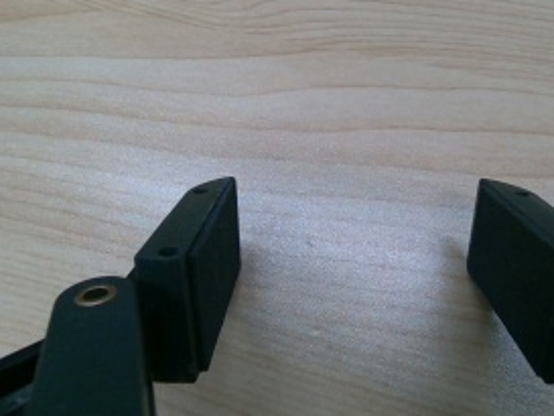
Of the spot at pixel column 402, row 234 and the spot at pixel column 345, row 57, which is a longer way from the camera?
spot at pixel column 345, row 57
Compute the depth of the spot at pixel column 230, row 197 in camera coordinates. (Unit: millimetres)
91
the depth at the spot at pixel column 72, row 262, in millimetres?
115
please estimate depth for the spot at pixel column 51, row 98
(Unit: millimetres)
141
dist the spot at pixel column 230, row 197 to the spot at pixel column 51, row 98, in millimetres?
83
